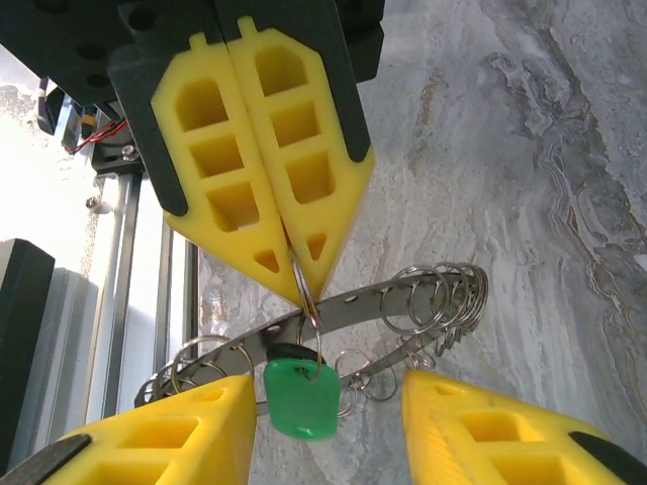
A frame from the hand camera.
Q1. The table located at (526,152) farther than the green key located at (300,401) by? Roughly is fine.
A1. 19cm

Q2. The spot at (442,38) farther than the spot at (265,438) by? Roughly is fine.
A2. 16cm

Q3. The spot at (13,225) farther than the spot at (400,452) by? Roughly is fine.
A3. 10cm

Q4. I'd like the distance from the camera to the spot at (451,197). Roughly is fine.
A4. 28cm

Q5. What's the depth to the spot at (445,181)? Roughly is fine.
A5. 29cm

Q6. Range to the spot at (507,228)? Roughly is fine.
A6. 27cm

